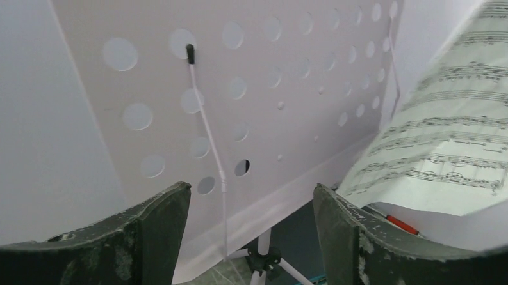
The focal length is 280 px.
versus the stand near (267, 257), the sheet-music page near (446, 161) in camera depth: closer
Looking at the gripper, you'd find the sheet-music page near (446, 161) off to the right in this shot.
The sideways direction that takes the gripper toward the stand near (267, 257) is right.
Toward the sheet-music page near (446, 161), the stand near (267, 257) must move in the image in this vertical direction: up.
